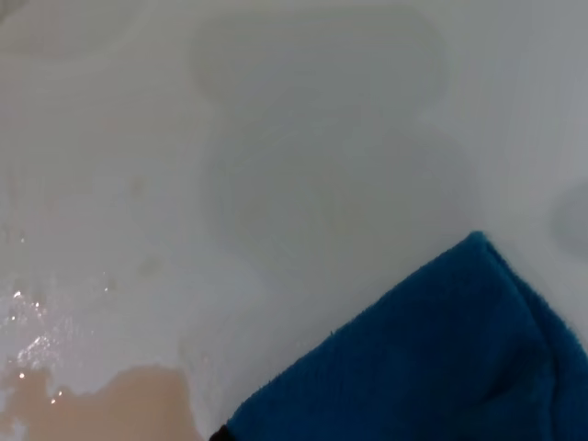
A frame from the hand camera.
depth at the glossy table near [303, 138]:
25.0 cm
distance the glossy table near [303, 138] to the point at [232, 175]:
3.6 cm
the point at [175, 183] z distance from camera:
25.3 cm
